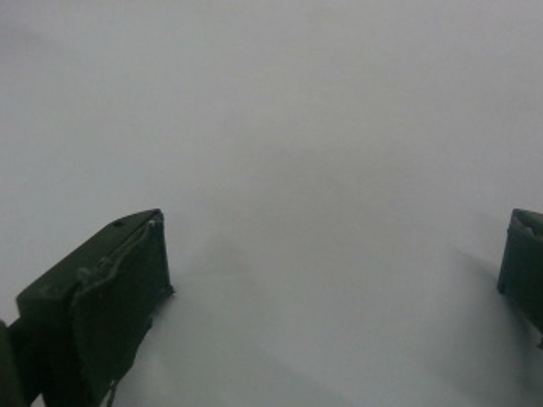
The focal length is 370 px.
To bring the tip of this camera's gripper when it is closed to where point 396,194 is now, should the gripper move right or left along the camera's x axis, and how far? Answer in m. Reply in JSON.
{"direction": "right", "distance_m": 0.022}

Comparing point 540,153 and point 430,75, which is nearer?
point 540,153

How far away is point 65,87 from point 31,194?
0.181 ft

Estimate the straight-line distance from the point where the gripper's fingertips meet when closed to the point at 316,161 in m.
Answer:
0.03

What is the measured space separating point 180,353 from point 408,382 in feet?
0.18

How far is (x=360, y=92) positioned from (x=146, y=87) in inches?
3.43

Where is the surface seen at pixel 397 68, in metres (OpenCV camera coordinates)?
(0.053, -0.056, 0.149)

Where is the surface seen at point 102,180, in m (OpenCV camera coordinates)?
(-0.056, -0.008, 0.129)

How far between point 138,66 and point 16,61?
5.8 cm

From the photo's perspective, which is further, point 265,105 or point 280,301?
point 265,105

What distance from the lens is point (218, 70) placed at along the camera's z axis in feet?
0.52

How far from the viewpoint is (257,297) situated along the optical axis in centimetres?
10.1

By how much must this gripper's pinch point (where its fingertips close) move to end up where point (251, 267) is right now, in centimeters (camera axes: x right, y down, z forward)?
(-2.3, 1.2, -0.5)

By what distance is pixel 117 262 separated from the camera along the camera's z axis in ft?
0.22

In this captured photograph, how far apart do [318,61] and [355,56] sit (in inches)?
0.67

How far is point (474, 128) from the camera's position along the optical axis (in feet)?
0.42

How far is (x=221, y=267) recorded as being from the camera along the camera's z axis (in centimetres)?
10.7

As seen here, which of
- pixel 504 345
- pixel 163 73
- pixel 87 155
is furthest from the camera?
pixel 163 73

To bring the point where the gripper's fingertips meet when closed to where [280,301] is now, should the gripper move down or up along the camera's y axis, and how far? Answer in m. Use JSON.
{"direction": "down", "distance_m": 0.020}

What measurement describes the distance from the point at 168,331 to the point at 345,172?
0.234ft

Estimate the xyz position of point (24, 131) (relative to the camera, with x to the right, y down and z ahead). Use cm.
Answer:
(-9.3, -2.7, 14.7)

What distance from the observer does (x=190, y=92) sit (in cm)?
15.1

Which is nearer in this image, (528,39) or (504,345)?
(504,345)

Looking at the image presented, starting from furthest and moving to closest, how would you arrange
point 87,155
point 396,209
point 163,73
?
1. point 163,73
2. point 87,155
3. point 396,209

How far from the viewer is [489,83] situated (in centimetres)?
14.1

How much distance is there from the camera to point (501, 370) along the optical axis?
3.42 inches

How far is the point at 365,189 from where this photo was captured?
0.12 metres
